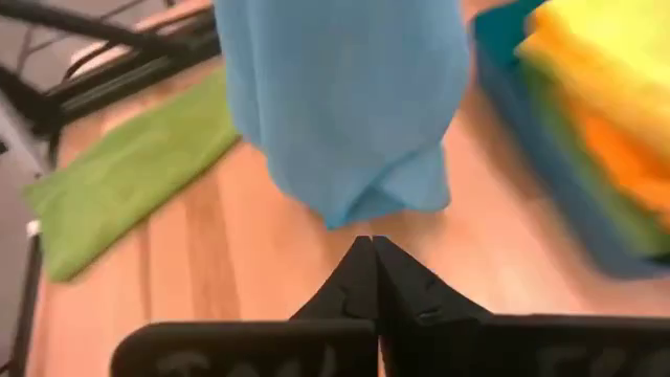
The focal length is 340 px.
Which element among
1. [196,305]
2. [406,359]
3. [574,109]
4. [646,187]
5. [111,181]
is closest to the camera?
[406,359]

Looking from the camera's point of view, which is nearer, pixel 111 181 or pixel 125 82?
pixel 111 181

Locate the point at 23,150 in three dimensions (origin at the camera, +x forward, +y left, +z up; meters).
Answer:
(0.438, 0.406, 0.052)

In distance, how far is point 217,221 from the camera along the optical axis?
0.360 meters

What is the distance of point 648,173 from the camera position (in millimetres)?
236

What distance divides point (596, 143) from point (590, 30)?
89 millimetres

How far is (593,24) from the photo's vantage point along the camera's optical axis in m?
0.267

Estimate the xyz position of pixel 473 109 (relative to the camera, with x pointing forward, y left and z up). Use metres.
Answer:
(0.345, -0.140, 0.082)

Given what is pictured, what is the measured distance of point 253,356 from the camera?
0.116 feet

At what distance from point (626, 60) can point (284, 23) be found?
25.1 centimetres

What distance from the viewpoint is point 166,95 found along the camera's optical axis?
0.476 m

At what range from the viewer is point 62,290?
14.51 inches

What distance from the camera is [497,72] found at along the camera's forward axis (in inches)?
11.77

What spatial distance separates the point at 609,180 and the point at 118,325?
0.453 metres

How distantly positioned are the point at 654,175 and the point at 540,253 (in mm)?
91

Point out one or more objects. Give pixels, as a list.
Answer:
- cloth (345, 105)

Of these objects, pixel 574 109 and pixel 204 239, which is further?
pixel 204 239

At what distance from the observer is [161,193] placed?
1.264 ft
